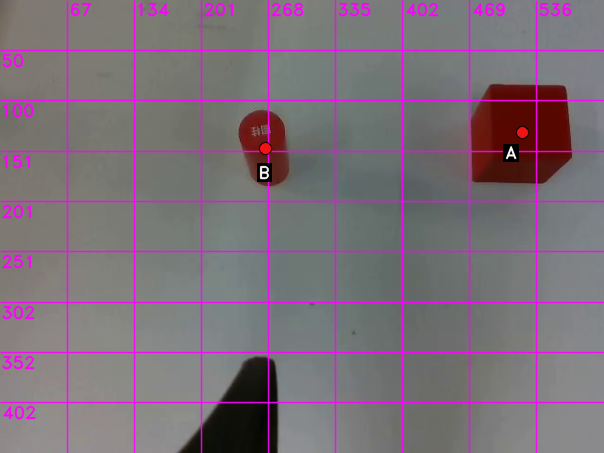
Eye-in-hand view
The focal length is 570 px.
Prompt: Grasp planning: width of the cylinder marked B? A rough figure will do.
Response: I'd say 3 cm.

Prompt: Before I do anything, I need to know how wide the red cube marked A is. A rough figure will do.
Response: Just about 7 cm.

